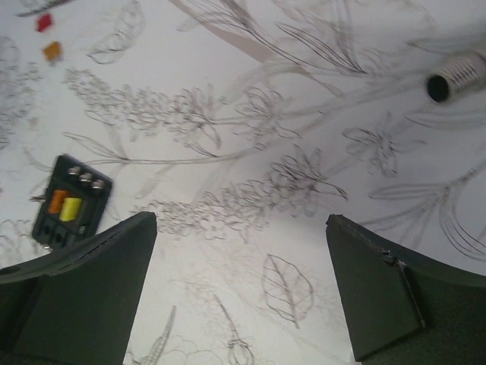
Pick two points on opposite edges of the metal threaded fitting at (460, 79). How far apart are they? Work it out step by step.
Real span ≈ 2.0 cm
Endpoints: (451, 55), (466, 93)
Apparent span = sqrt((466 - 451)^2 + (93 - 55)^2) = 41 px
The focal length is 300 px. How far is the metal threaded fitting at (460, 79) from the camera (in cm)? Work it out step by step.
Depth = focal length * real span / apparent span = 300 * 2.0 / 41 = 14.6 cm
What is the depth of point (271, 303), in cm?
20.5
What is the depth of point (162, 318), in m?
0.23
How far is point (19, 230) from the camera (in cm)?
29.7
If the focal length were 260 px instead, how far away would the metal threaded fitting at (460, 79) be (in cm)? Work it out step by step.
Depth = focal length * real span / apparent span = 260 * 2.0 / 41 = 12.7 cm
